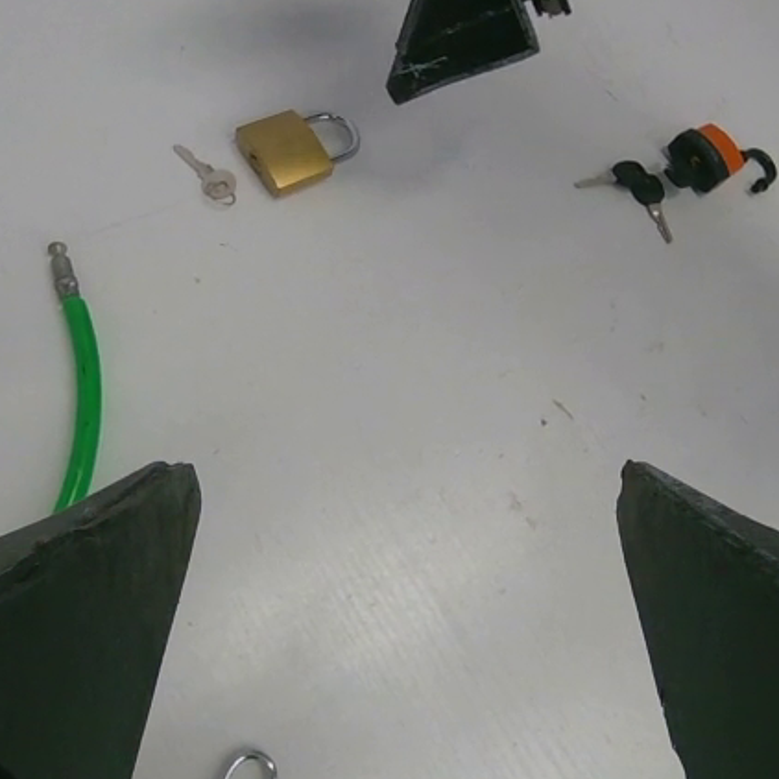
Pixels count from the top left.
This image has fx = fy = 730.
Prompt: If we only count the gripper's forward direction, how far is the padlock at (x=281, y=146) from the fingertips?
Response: I'd say 11.7 inches.

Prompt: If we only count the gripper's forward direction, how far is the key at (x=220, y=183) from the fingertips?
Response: I'd say 11.0 inches.

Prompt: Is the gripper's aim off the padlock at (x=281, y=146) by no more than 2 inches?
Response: Nope

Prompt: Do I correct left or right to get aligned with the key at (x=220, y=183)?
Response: Left!

